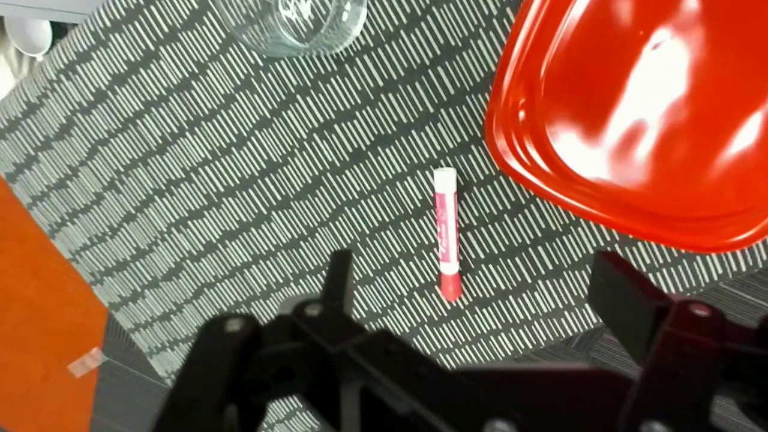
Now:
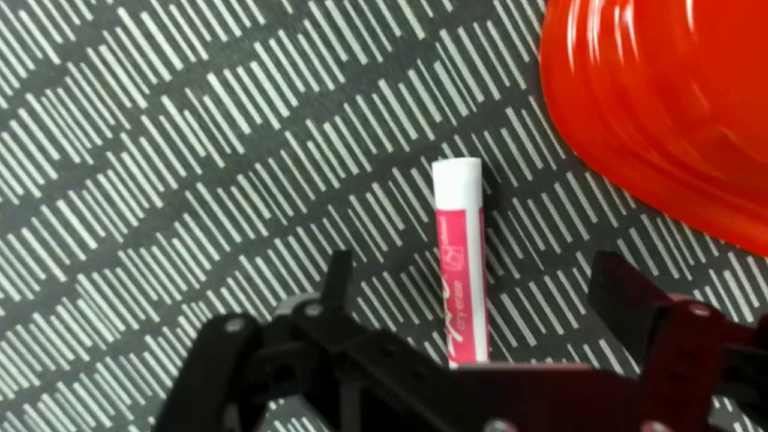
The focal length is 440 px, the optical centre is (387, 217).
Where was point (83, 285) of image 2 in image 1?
[274, 216]
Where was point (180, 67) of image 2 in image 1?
[322, 121]
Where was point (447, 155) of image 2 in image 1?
[443, 165]
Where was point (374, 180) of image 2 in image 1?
[408, 175]
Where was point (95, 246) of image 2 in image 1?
[280, 199]
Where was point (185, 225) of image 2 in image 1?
[321, 191]
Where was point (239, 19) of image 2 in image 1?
[349, 101]
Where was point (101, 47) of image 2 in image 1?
[288, 111]
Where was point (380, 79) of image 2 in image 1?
[412, 129]
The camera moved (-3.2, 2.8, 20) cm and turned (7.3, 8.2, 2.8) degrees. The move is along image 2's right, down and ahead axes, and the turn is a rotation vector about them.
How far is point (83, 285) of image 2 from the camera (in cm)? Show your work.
In image 1: (274, 216)
Lens distortion: small
Without the rotation = (274, 216) rotated by (-7.3, -8.2, -2.8) degrees = (204, 281)
Shift in x = 204 - 83 = 121 px
Pixels from centre = 204 - 387 = -183 px
Depth = (focal length * move right - pixels from centre * move ahead) / shift = (440 * (-3.2) - (-183) * 20) / 121 = (-1408 - (-3660)) / 121 = 2252 / 121 = 18.6 cm
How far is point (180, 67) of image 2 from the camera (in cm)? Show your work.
In image 1: (322, 121)
Lens distortion: small
Without the rotation = (322, 121) rotated by (-7.3, -8.2, -2.8) degrees = (254, 181)
Shift in y = 181 - 67 = 114 px
Pixels from centre = 181 - 217 = -36 px
Depth = (focal length * move down - pixels from centre * move ahead) / shift = (440 * 2.8 - (-36) * 20) / 114 = (1232 - (-720)) / 114 = 1952 / 114 = 17.1 cm
